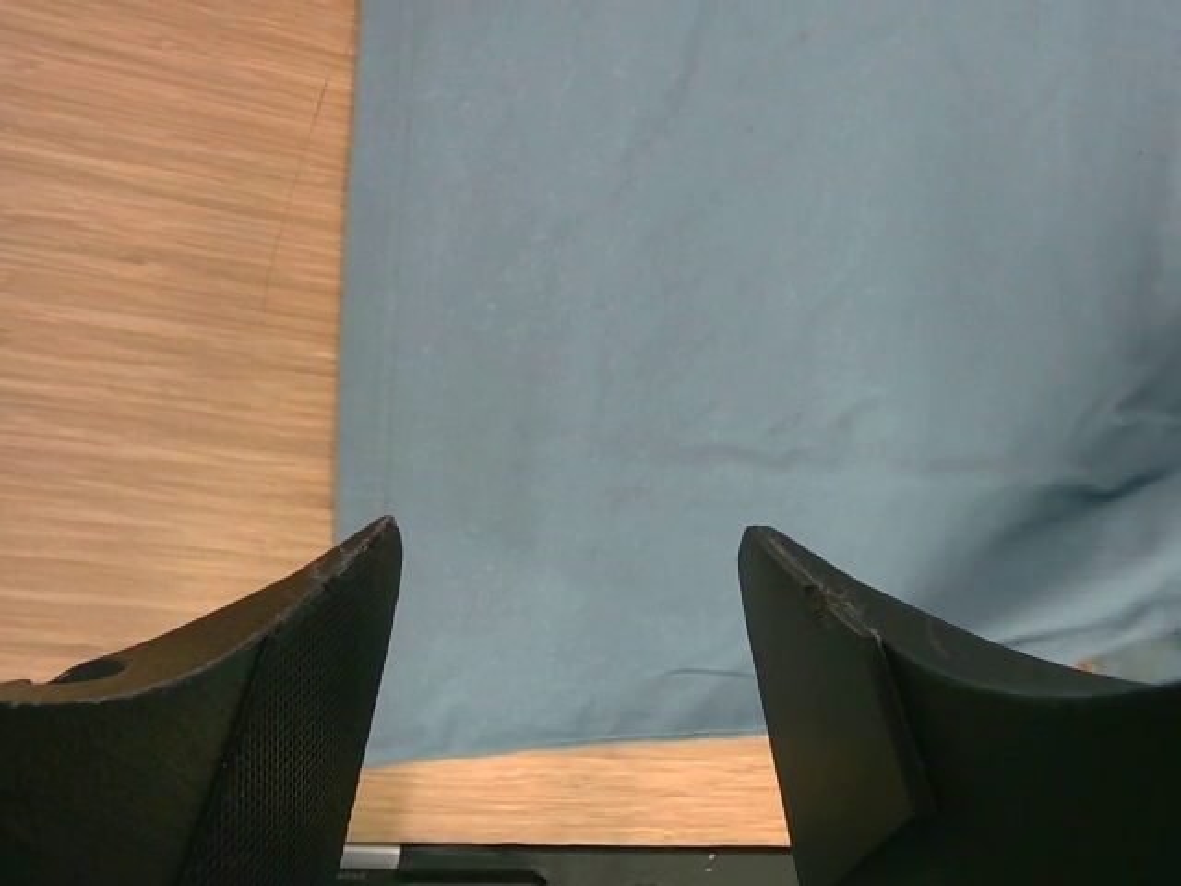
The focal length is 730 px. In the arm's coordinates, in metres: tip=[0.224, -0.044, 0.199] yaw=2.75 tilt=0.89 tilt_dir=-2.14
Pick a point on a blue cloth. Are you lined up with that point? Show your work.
Blue cloth: pixel (739, 277)
Spot straight below the gripper: (491, 484)
Offset right in the picture ≈ 0.120 m
Offset up in the picture ≈ 0.100 m
Picture right, in the arm's axes = (cos(yaw), sin(yaw)) = (cos(2.75), sin(2.75)) = (-0.924, 0.382)
Picture up, in the arm's axes = (-sin(yaw), cos(yaw)) = (-0.382, -0.924)
Move = offset right · picture right + offset up · picture up = 0.120 · (-0.924, 0.382) + 0.100 · (-0.382, -0.924) = (-0.149, -0.047) m
Target = tip + move = (0.224, -0.044) + (-0.149, -0.047) = (0.075, -0.091) m
Length of the move = √((-0.149)² + (-0.047)²) = 0.156 m
Lined up (within 0.02 m)? 0.156 ≥ 0.02, so no
